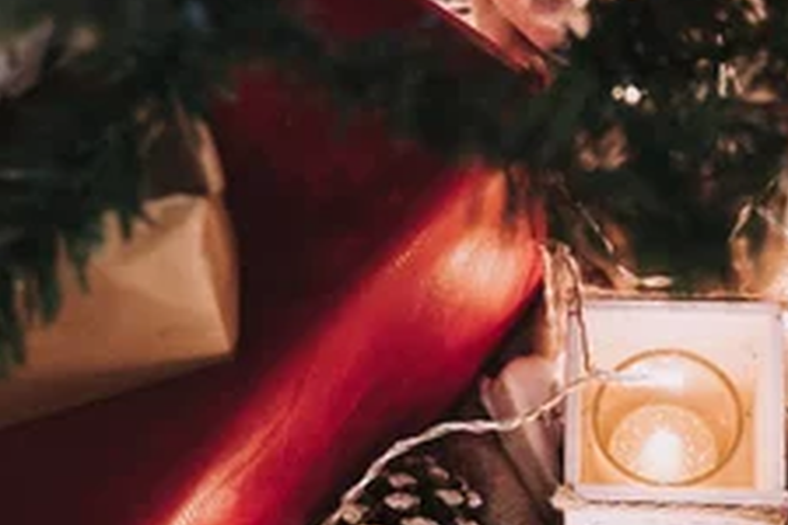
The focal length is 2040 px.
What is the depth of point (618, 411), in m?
0.676
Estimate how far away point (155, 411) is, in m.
0.611
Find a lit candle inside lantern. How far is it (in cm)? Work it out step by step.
Pixel: (670, 418)
Endpoints: (600, 421), (744, 418)
Size in the image = sqrt((744 - 600)**2 + (421 - 418)**2) = 144 px
True size ~ 4.7 cm
Depth = focal length * true size / size in the image = 2040 * 4.7 / 144 = 66.6 cm
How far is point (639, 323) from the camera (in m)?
0.664
